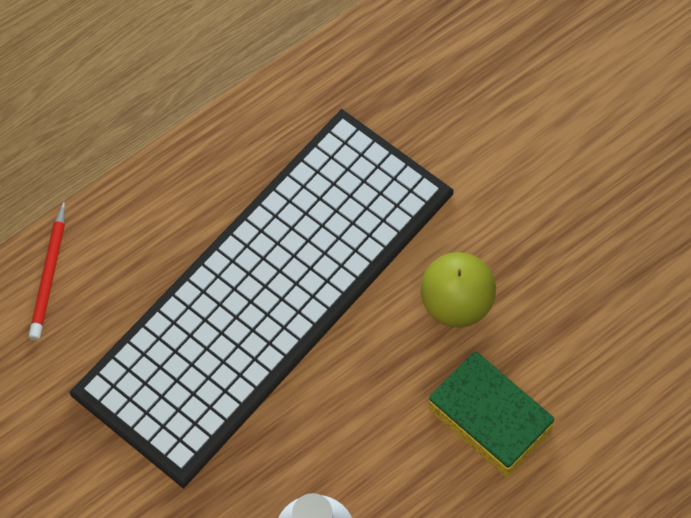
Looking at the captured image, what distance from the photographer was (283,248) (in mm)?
1727

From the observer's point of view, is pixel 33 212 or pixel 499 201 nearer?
pixel 499 201

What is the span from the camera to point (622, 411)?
5.477 ft

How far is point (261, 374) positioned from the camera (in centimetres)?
167.3

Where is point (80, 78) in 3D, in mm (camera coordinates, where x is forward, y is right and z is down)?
(2764, -371, -252)

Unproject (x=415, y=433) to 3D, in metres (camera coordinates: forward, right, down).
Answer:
(1.665, 0.059, 0.147)

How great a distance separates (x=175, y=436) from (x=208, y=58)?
3.936 feet

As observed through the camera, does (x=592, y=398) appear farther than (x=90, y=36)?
No

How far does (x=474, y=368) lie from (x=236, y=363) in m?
0.202

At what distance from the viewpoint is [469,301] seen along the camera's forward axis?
1660 millimetres

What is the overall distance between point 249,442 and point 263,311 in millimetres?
116

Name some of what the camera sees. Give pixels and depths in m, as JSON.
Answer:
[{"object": "keyboard", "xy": [260, 297], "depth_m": 1.704}]

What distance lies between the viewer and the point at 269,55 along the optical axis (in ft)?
9.099

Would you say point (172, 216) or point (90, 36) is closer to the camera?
point (172, 216)

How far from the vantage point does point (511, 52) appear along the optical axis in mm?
1824

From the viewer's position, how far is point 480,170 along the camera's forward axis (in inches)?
69.75

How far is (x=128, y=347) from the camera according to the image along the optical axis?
5.535ft

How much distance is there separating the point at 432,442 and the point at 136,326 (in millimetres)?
274
